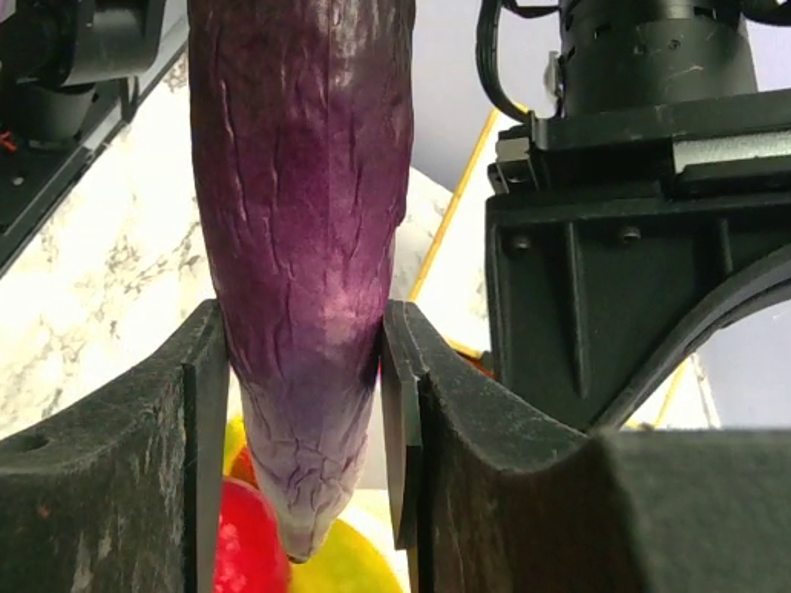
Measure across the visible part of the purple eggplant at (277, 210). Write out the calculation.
Physical size ~ 3.7 cm
Endpoints: (200, 210), (403, 210)
Size in pixels = 403 - 200 = 203 px
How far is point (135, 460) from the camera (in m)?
0.07
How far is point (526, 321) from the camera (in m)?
0.19
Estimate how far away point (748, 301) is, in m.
0.18
